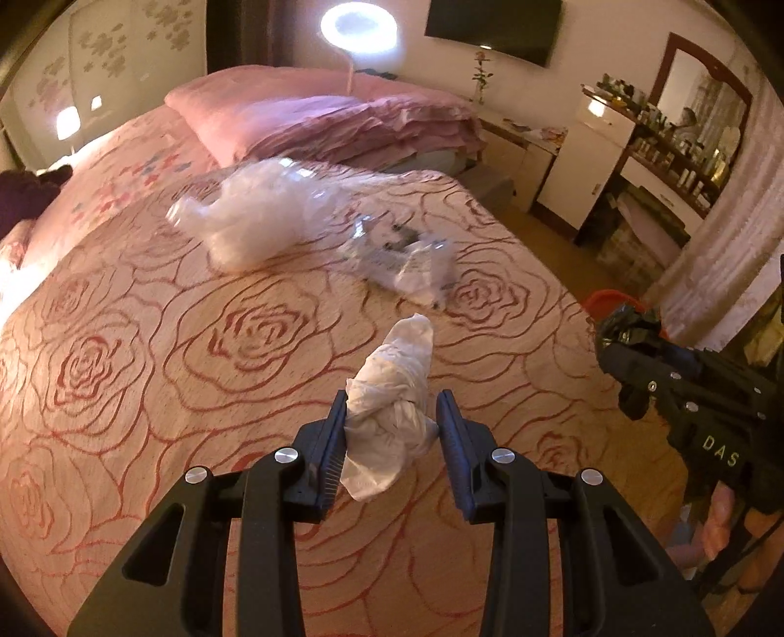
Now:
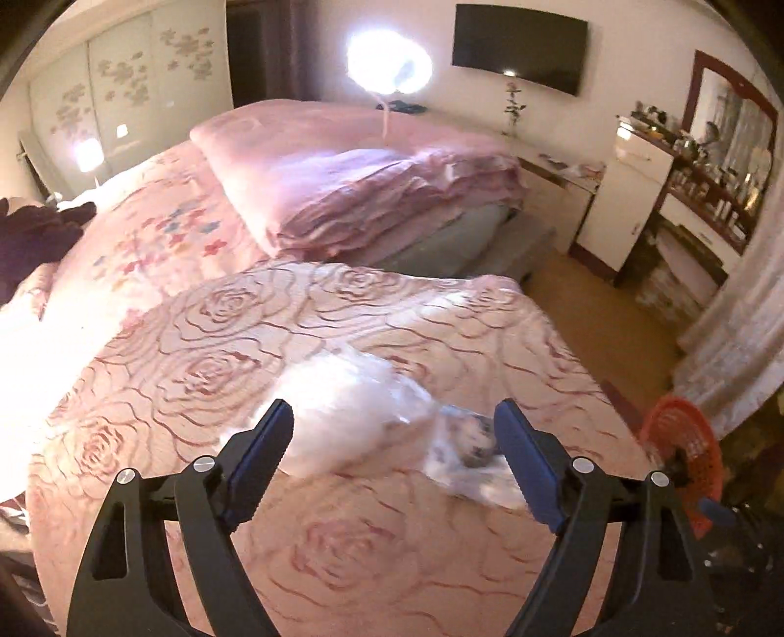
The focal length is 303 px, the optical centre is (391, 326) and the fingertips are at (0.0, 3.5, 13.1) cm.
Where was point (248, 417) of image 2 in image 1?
[199, 243]
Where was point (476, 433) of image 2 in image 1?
[388, 232]
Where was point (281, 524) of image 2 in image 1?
[206, 314]
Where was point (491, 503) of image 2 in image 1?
[404, 293]
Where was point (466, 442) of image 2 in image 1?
[378, 239]
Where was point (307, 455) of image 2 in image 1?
[235, 246]
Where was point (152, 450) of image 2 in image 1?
[112, 282]
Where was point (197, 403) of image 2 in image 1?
[160, 243]
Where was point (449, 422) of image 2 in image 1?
[364, 225]
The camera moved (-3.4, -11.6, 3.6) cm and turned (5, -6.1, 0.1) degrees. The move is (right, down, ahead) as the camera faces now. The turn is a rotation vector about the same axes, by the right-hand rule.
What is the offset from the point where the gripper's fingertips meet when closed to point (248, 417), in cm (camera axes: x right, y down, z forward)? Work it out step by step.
Same point in image 1: (199, 243)
Lens distortion: too large to triangulate
Estimated depth ~ 19.6 cm
Right of the camera ~ -10.4 cm
Down from the camera ~ 6.6 cm
From the fingertips = (right, down, depth) - fingertips = (-10.4, 6.6, 19.6) - (0.0, 3.5, 13.1) = (-10.4, 3.1, 6.5) cm
Between the fingers? no
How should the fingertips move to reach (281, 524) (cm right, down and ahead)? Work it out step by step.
Same point in image 1: (206, 314)
Lens distortion: too large to triangulate
Estimated depth ~ 15.0 cm
Right of the camera ~ -6.9 cm
Down from the camera ~ 12.4 cm
From the fingertips = (right, down, depth) - fingertips = (-6.9, 12.4, 15.0) - (0.0, 3.5, 13.1) = (-6.9, 8.9, 1.9) cm
Between the fingers? no
